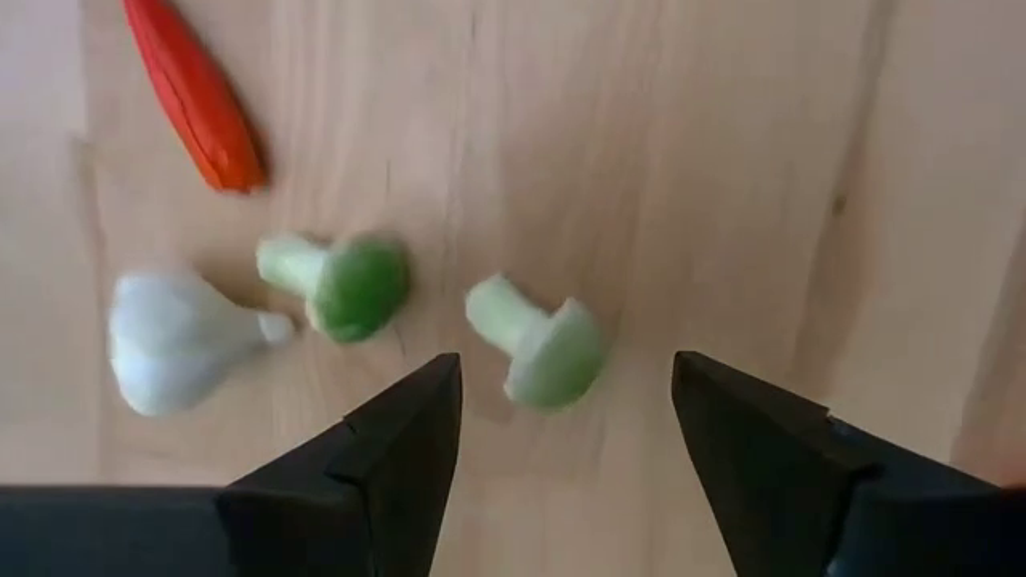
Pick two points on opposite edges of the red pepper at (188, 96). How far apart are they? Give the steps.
Real size ≈ 1.7 cm
Opposite edges: (164, 110), (227, 75)
Apparent size = sqrt((227 - 164)^2 + (110 - 75)^2) = 72 px
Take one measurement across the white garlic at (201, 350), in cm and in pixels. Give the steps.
Real size ≈ 3.0 cm
Opposite edges: (199, 277), (203, 398)
Apparent size = sqrt((203 - 199)^2 + (398 - 277)^2) = 121 px
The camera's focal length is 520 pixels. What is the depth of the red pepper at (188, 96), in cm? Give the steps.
Distance = focal length * real size / apparent size = 520 * 1.7 / 72 = 12.3 cm
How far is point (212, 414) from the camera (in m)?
0.147
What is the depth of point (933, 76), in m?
0.121
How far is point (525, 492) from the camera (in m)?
0.149
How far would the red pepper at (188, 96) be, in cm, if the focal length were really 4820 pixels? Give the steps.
Distance = focal length * real size / apparent size = 4820 * 1.7 / 72 = 113.8 cm
